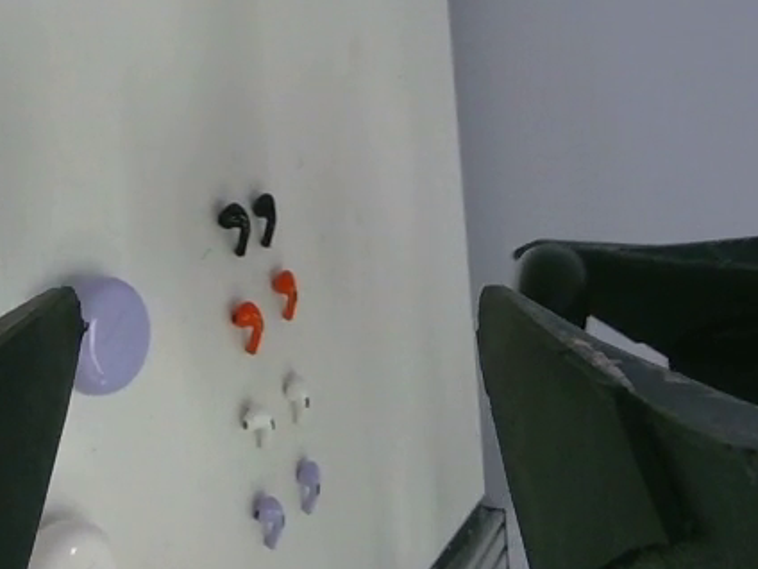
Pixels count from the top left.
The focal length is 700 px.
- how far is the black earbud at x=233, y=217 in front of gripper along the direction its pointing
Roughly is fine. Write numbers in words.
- Sixteen centimetres.
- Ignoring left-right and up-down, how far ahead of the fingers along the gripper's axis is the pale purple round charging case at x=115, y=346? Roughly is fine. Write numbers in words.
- Six centimetres.
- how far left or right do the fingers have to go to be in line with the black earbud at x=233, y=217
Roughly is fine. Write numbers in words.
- Three centimetres to the left.
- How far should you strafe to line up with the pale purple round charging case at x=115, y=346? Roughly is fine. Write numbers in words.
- Seven centimetres to the left.
